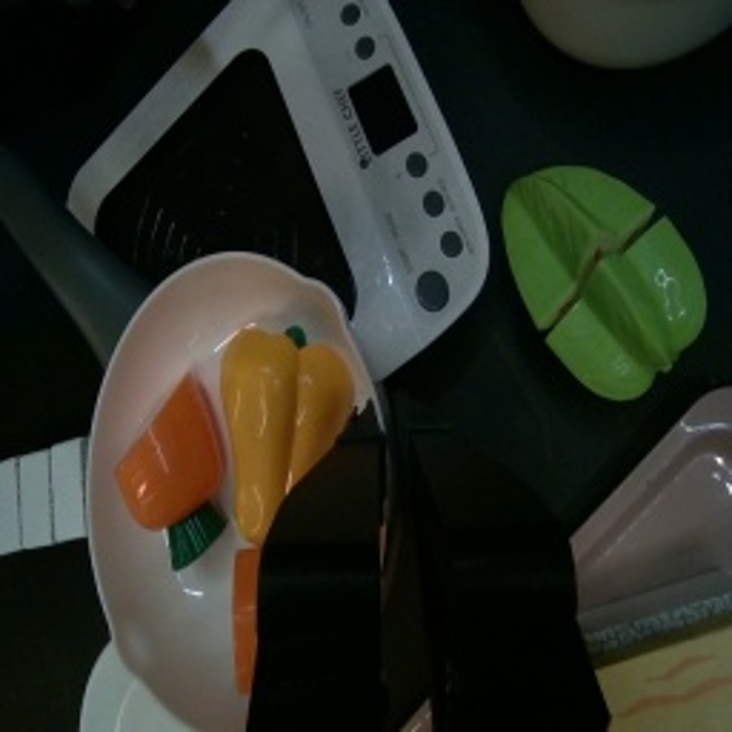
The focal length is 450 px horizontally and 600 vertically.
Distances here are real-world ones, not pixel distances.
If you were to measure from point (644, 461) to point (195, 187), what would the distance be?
8.22 inches

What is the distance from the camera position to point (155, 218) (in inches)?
8.47

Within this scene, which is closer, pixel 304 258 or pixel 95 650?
pixel 304 258

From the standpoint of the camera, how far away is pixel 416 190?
183 millimetres

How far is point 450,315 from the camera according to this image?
0.17 m

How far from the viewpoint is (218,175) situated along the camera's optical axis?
20.6 centimetres

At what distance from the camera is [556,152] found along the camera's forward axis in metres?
0.19

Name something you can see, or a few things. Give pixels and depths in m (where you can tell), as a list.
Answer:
- white kitchen scale [301,158]: 0.193 m
- orange toy pepper [287,416]

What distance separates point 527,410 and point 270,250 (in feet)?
0.40

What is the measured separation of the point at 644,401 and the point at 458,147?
0.11 m

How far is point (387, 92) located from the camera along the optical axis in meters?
0.19

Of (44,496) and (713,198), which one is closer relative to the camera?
(713,198)

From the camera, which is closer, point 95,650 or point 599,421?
point 599,421

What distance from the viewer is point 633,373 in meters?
0.15

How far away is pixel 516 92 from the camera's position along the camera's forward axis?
0.20m

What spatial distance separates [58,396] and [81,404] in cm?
2.1

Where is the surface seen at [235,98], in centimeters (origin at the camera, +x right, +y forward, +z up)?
(-6.1, 20.6, 9.1)

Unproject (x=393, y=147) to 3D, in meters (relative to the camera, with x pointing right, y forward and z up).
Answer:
(0.010, 0.186, 0.067)
